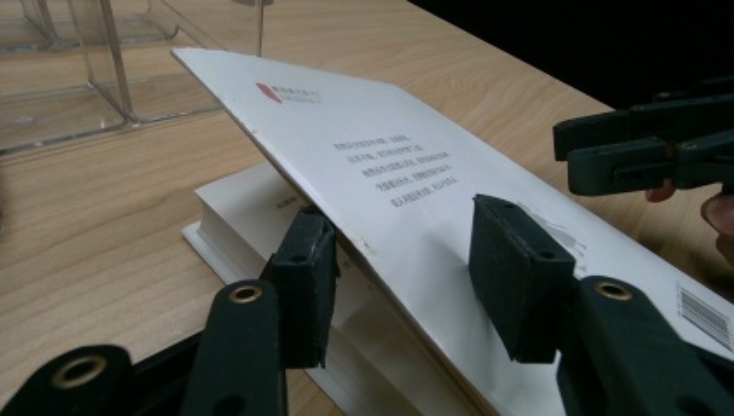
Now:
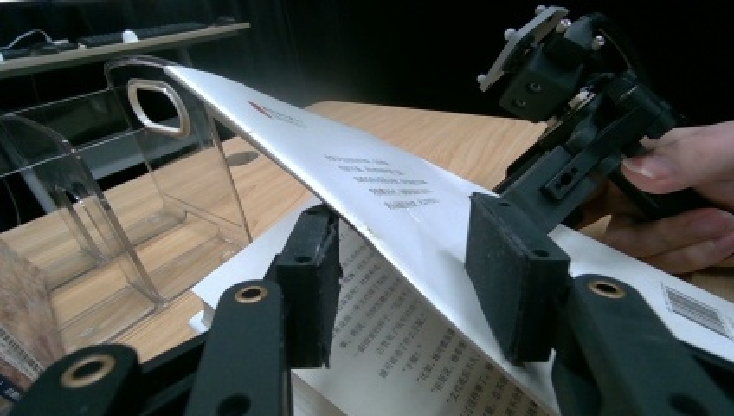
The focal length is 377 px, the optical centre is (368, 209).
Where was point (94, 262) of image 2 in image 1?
[42, 40]
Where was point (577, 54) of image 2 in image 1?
out of view
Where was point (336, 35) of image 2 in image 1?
out of view
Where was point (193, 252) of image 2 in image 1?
[179, 78]
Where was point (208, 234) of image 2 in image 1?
hidden
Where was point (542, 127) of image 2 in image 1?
[580, 97]
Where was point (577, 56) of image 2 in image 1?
out of view
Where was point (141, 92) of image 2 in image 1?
out of view
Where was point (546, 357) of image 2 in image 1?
on the gripper
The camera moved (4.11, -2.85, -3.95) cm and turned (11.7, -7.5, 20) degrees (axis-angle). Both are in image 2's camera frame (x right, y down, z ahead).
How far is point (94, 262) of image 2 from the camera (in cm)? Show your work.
In image 1: (42, 40)
Lens distortion: small
Corrected for the turn = (42, 40) rotated by (-11.7, 7.5, -20) degrees = (109, 231)
Disparity in y = 231 - 262 = -31 px
Pixels from centre = 231 - 209 = 22 px
Depth = (focal length * move down - pixels from centre * move ahead) / disparity = (377 * (-2.85) - 22 * (-3.95)) / (-31) = (-1074.45 - (-86.9)) / (-31) = -987.55 / (-31) = 31.9 cm
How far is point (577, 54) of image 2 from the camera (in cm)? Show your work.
In image 1: out of view, so can't triangulate
Depth ~ 20.2 cm
